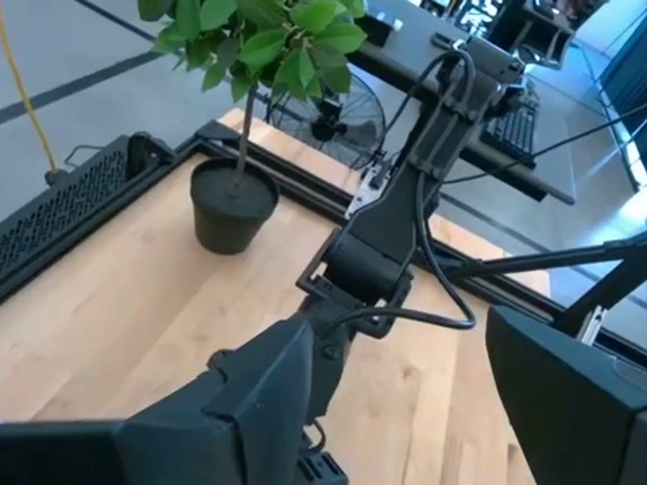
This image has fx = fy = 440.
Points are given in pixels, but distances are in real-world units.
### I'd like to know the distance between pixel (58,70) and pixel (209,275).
213.4 cm

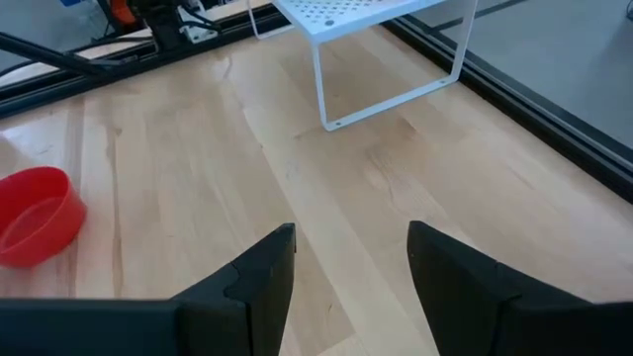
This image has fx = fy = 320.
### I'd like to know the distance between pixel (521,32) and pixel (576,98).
72.4 cm

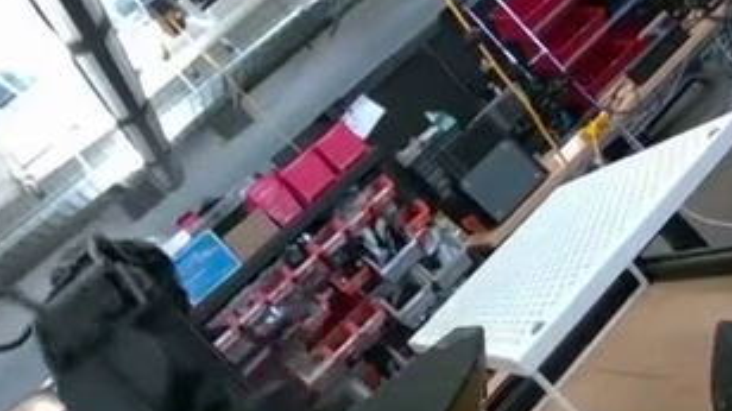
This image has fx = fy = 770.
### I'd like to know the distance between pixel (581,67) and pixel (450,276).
166.0 cm

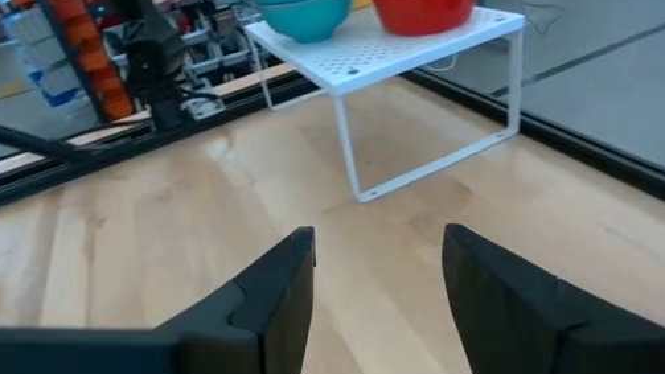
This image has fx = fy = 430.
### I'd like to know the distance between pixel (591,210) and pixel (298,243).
36.8 cm

